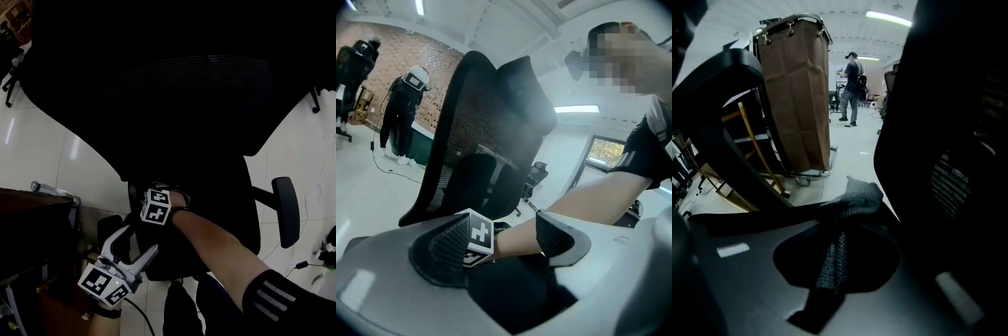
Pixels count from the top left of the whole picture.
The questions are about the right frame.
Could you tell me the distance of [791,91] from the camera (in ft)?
1.228

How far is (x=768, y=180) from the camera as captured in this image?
0.657 meters

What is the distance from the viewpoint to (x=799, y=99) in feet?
1.321

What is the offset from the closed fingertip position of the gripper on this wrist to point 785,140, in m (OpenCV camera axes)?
(-0.314, -0.212, 0.421)

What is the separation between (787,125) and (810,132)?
13.5 centimetres

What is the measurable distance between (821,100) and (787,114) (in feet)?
0.655

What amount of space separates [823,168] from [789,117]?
38.3 centimetres

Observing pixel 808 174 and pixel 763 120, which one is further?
pixel 808 174

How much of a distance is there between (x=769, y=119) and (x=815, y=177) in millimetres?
457

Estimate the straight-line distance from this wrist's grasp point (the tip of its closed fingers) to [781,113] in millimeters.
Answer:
554

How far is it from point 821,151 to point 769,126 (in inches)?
13.45

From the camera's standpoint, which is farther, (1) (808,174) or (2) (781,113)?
(1) (808,174)

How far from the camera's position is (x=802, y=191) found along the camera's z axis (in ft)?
2.593

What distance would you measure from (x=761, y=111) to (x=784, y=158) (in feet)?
1.063

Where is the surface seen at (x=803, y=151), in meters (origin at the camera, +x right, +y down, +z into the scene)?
(-0.234, -0.108, 0.612)

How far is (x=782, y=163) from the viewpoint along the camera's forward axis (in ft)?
2.036

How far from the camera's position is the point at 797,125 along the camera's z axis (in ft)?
1.628

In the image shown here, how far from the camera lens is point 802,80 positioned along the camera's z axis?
1.124 ft

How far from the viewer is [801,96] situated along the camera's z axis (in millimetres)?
394

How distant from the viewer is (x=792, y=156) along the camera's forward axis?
1.993ft

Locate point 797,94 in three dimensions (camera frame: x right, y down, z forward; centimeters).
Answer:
(-20.1, -34.8, 38.7)

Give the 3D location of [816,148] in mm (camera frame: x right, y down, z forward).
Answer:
(-145, -117, 584)
